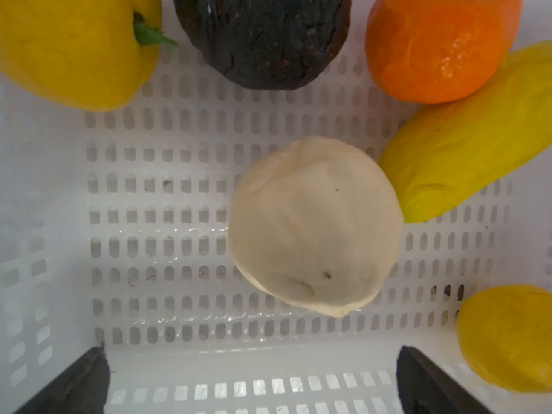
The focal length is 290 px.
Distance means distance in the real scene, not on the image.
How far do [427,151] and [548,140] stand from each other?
0.057 metres

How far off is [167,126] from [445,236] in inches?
6.96

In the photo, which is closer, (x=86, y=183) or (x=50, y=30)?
(x=50, y=30)

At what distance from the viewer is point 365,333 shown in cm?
18.9

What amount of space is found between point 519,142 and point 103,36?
17.0 centimetres

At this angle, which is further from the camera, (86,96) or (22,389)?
(22,389)

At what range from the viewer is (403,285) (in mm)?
186

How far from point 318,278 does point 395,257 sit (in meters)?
0.036

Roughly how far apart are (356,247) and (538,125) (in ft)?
0.335

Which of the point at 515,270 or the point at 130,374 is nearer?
the point at 130,374

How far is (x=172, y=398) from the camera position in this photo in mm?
150

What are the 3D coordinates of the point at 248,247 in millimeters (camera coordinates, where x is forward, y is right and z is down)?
(108, -11, 14)

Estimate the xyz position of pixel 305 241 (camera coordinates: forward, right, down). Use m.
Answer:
(0.096, 0.009, 0.010)

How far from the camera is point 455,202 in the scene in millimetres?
137

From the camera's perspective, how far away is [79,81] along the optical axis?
0.096 meters

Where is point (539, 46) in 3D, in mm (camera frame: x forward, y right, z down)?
(144, 124, -71)

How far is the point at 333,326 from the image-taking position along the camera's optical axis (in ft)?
0.603

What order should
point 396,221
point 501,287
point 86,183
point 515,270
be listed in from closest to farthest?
point 396,221, point 86,183, point 501,287, point 515,270

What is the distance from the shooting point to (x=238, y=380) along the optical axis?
0.164m

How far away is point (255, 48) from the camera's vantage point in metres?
0.110

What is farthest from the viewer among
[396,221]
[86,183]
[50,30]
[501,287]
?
[501,287]

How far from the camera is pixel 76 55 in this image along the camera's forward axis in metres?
0.090

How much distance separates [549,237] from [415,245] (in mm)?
82
